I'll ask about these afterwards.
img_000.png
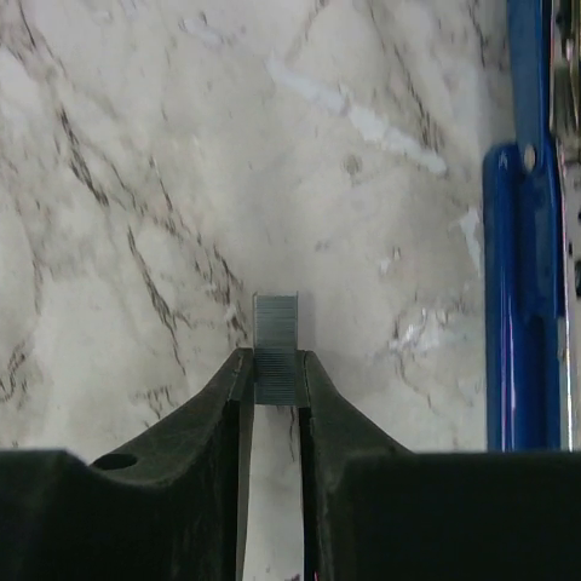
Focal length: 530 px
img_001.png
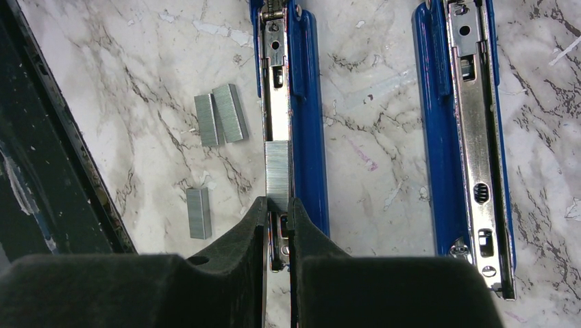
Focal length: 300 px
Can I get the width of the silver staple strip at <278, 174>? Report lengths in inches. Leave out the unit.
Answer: 0.5
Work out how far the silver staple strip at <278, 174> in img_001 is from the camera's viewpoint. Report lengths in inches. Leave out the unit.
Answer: 5.8
